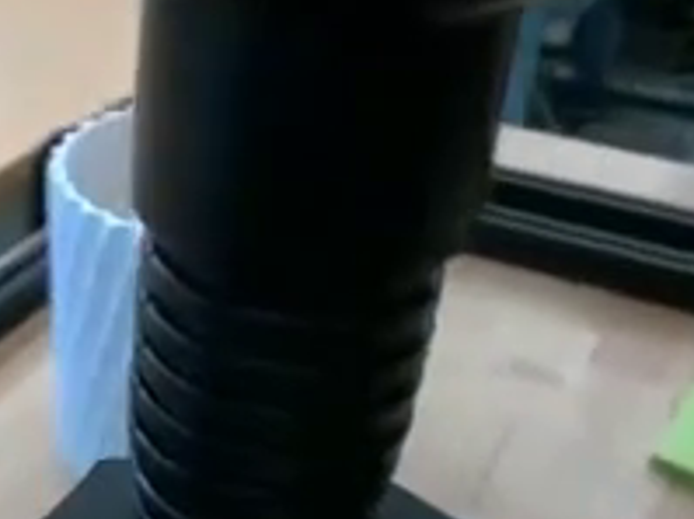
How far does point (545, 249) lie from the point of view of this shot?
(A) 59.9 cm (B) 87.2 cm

A

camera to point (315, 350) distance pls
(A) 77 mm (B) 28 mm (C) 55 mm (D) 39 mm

A

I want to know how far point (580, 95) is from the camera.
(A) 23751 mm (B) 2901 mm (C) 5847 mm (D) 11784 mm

B

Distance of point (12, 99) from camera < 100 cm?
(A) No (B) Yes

B

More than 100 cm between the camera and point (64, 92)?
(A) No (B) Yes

A

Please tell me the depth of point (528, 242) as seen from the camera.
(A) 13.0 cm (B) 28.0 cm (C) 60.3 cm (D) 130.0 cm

C

